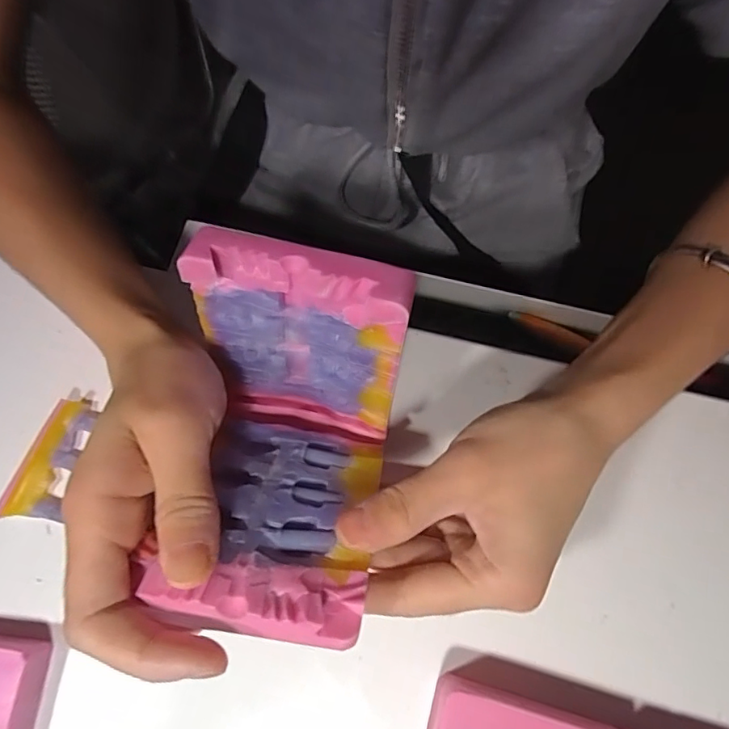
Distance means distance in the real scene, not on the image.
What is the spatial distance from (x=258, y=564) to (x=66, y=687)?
0.129 m

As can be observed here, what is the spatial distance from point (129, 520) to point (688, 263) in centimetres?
25.4

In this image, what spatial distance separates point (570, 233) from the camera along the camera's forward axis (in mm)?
409

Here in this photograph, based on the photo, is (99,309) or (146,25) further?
(146,25)

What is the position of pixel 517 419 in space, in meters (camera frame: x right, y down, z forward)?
(0.056, 0.020, 0.189)

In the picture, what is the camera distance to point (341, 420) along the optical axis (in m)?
0.241

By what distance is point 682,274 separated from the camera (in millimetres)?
234

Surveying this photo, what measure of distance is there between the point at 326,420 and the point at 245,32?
187 mm

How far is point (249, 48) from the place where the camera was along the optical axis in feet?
0.829

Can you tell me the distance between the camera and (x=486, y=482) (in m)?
0.180

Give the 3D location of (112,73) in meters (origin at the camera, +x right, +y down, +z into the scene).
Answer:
(-0.394, -0.455, 0.813)

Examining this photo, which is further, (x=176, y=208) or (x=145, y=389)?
(x=176, y=208)

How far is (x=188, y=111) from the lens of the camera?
0.936 m

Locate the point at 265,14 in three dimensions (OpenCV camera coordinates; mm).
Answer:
(-42, -149, 221)

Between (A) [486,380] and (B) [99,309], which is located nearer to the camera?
(B) [99,309]

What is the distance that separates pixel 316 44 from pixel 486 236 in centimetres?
22.8

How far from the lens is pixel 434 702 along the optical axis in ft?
0.731

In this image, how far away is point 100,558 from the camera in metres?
0.160

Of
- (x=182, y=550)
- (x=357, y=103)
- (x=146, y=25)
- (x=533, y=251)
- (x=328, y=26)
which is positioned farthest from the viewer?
(x=146, y=25)

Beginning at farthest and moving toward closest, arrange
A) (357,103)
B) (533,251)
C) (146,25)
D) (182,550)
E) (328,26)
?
(146,25), (533,251), (357,103), (328,26), (182,550)

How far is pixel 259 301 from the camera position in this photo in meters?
0.190

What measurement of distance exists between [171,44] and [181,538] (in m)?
0.986

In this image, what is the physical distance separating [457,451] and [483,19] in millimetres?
168
